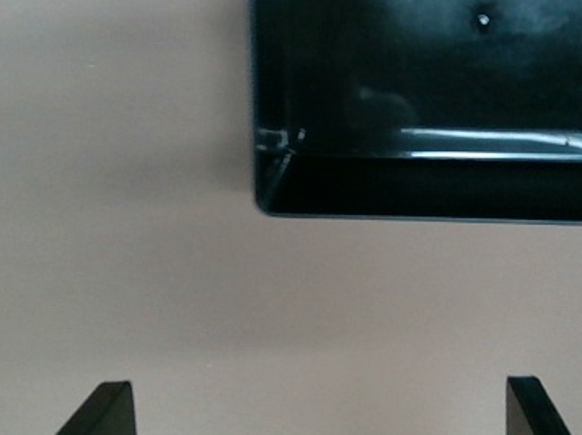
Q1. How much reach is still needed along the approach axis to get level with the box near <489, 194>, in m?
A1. 0.297 m

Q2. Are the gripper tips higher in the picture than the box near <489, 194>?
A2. no

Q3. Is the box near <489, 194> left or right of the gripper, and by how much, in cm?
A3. right by 10.6 cm

